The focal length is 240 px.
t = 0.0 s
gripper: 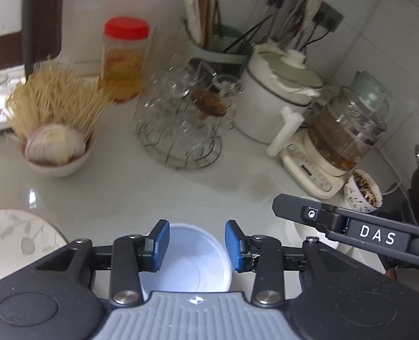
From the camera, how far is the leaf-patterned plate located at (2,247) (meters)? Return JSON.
{"answer_m": 0.208}
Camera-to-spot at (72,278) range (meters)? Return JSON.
{"answer_m": 0.062}
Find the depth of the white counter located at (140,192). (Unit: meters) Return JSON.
{"answer_m": 0.367}
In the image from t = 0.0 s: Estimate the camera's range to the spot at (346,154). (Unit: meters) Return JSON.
{"answer_m": 0.486}
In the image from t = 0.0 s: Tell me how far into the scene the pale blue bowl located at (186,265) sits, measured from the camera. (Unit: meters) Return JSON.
{"answer_m": 0.321}
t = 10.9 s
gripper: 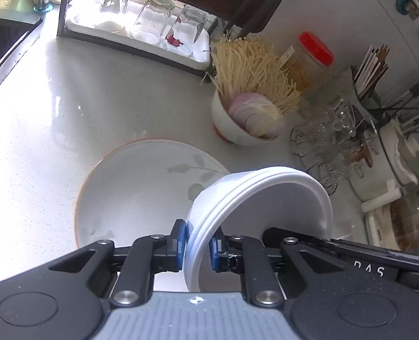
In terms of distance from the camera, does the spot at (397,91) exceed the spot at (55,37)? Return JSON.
{"answer": true}
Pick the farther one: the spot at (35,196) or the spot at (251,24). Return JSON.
{"answer": "spot at (251,24)"}
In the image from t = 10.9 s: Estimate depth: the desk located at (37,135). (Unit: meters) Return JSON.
{"answer_m": 0.231}
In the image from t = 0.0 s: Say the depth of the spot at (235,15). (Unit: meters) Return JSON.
{"answer_m": 0.534}
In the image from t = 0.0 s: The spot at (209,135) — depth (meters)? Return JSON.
{"answer_m": 0.390}
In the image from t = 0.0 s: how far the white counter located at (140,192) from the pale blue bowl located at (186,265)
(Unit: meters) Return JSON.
{"answer_m": 0.134}
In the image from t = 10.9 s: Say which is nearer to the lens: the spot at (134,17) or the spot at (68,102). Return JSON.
{"answer": "spot at (68,102)"}
